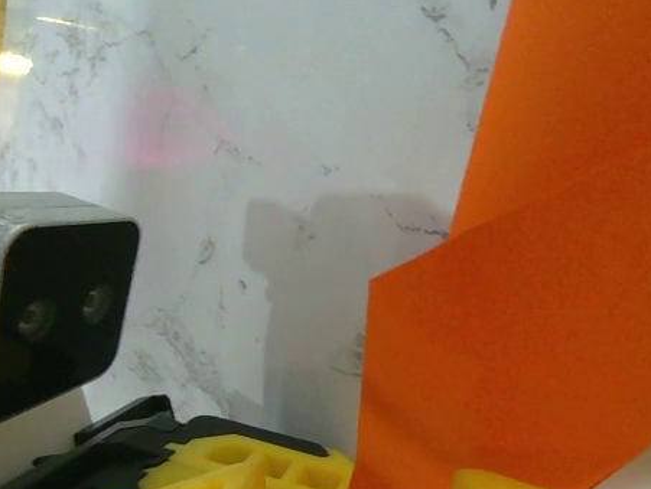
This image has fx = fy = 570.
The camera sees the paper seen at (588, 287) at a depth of 9.0 cm.
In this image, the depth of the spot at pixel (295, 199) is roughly 16.3 cm.
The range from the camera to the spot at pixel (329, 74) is 14.9 cm.
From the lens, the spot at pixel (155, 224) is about 23.9 cm away.
